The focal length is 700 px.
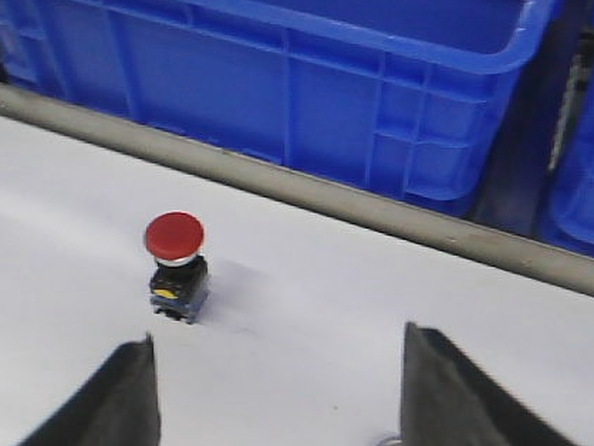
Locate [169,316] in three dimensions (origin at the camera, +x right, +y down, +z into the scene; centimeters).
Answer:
(-8.8, 6.5, 48.6)

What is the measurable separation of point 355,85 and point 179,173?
0.636 ft

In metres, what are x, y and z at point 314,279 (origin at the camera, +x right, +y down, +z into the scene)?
(0.013, 0.041, 0.514)

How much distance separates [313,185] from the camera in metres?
0.541

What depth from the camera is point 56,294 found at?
49.7cm

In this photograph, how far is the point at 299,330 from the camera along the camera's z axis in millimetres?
485

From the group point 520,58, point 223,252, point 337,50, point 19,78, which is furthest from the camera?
point 19,78

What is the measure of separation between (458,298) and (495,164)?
109 millimetres

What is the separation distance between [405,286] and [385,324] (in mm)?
37

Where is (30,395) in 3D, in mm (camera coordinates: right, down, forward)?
(-170, 110, 445)

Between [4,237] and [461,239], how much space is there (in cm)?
34.4

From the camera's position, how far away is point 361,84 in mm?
449

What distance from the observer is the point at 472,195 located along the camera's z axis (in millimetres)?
521

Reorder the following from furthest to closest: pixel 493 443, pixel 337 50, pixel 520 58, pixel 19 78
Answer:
pixel 19 78
pixel 337 50
pixel 520 58
pixel 493 443

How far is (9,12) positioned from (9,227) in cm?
16.5

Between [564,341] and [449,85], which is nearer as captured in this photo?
[449,85]

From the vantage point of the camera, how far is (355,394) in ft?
1.496

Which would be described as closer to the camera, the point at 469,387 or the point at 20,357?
the point at 469,387

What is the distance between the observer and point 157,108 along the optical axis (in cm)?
55.9

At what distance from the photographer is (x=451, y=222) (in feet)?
1.686

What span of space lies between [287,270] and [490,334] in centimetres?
14.8

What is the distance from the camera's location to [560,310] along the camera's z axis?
0.505m

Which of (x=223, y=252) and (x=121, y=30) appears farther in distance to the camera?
(x=223, y=252)
